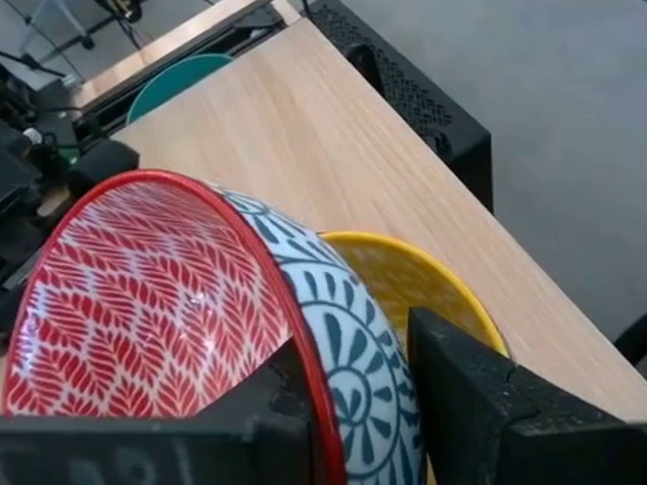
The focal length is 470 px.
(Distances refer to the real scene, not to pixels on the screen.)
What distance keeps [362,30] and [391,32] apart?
0.936m

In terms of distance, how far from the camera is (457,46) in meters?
1.693

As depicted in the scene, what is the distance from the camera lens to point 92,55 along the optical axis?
8.295 feet

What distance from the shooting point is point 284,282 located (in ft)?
0.251

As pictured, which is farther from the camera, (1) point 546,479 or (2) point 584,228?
(2) point 584,228

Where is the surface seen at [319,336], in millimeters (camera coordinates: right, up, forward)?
(-1, -15, 76)

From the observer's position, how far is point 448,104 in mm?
847

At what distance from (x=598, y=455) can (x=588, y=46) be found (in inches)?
72.00

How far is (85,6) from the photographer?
2718mm

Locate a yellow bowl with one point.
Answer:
[421,278]

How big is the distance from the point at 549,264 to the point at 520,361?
1.090 metres

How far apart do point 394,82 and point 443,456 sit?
910 millimetres

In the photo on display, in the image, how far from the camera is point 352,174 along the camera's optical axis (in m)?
0.299

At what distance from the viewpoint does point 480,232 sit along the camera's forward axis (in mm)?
253

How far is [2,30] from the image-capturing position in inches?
107.18

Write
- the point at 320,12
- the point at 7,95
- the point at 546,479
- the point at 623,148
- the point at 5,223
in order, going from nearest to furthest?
1. the point at 546,479
2. the point at 5,223
3. the point at 7,95
4. the point at 320,12
5. the point at 623,148

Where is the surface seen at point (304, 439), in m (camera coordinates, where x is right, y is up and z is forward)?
(-0.002, -0.026, 0.061)
